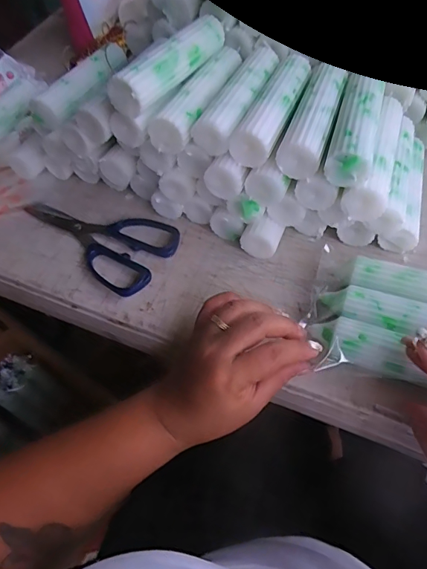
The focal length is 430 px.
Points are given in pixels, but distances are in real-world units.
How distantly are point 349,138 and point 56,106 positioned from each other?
0.937 ft

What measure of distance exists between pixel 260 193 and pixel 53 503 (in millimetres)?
278

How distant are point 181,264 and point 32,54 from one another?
0.466m

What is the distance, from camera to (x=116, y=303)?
385mm

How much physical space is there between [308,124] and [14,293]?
316 millimetres

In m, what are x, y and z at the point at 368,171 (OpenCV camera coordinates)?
(0.114, -0.083, 0.313)

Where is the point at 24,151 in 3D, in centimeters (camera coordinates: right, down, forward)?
(-20.7, -14.7, 46.7)

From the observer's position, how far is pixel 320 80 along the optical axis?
0.367m

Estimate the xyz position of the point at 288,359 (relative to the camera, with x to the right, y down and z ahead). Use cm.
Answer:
(5.1, 5.1, 29.1)

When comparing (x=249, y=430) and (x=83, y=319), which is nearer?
(x=83, y=319)

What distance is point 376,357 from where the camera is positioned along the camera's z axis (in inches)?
12.12

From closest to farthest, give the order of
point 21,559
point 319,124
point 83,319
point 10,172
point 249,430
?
point 21,559 → point 319,124 → point 83,319 → point 249,430 → point 10,172

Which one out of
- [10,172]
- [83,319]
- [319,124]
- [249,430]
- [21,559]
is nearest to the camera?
[21,559]

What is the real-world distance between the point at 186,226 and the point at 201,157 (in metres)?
0.084

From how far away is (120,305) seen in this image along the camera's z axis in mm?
384

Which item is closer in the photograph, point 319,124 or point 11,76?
point 319,124

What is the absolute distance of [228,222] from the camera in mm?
391

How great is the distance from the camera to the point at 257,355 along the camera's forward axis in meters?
0.289

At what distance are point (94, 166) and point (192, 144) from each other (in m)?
0.123

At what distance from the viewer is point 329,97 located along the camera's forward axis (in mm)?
353

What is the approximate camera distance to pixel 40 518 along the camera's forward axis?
0.288m

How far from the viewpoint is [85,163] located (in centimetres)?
42.0
